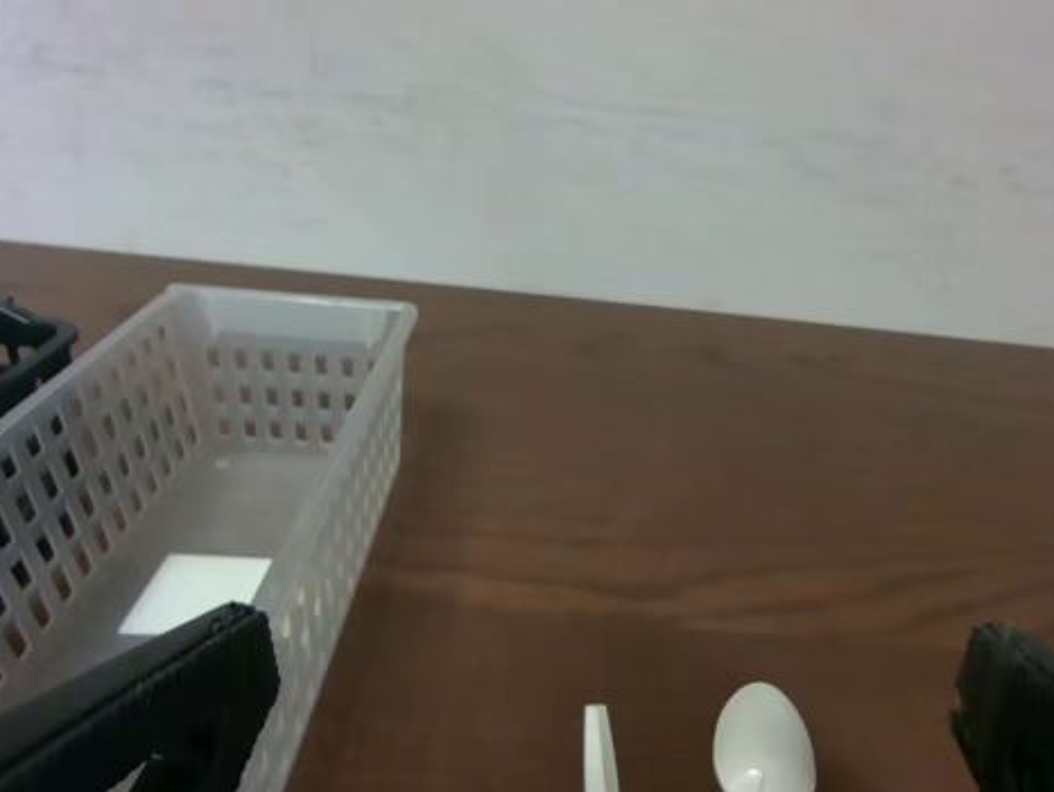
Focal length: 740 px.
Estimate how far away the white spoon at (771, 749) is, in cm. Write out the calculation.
Physical size ~ 3.6 cm
Edge pixels: (715, 749), (810, 749)
Size in the image = 810 - 715 = 95 px
Distance = focal length * physical size / size in the image = 740 * 3.6 / 95 = 28.0 cm
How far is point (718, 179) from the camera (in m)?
0.566
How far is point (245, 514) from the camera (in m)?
0.354
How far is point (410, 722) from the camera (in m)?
0.271
